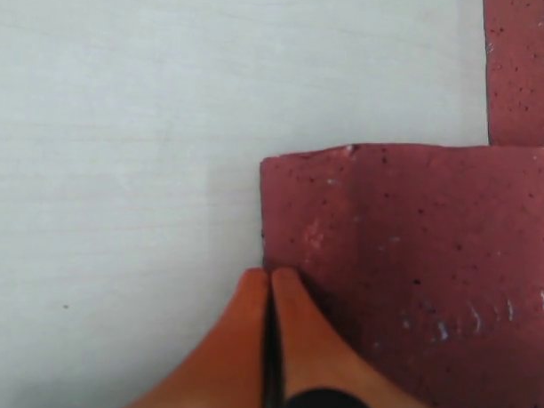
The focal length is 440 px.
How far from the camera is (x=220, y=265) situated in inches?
5.32

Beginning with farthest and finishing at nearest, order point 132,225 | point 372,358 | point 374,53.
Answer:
point 374,53 > point 132,225 > point 372,358

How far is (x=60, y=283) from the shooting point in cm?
11.5

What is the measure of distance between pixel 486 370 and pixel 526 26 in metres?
0.132

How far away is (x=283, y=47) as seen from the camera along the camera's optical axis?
143 mm

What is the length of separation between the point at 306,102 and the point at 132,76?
5.7cm

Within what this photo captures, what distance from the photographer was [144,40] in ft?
0.405

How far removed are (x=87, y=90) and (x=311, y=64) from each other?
0.073 metres

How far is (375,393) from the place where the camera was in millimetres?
66

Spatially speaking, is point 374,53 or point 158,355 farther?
point 374,53

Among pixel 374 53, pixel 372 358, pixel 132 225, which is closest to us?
pixel 372 358

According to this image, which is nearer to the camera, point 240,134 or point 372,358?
point 372,358

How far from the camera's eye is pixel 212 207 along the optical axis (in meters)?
0.134

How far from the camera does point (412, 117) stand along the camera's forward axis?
0.552 feet

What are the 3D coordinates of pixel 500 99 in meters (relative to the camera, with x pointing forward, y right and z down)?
(0.181, 0.093, -0.043)

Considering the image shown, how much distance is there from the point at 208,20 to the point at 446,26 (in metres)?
0.101

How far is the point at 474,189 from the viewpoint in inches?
4.53

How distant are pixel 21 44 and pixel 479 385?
5.62 inches

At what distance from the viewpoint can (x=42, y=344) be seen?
0.114 m

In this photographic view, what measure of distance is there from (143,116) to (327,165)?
0.055 metres

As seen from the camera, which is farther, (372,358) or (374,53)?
(374,53)

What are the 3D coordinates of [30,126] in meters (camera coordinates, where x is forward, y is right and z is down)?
(0.111, -0.062, -0.020)

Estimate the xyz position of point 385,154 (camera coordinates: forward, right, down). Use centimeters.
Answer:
(10.3, 2.7, -1.2)
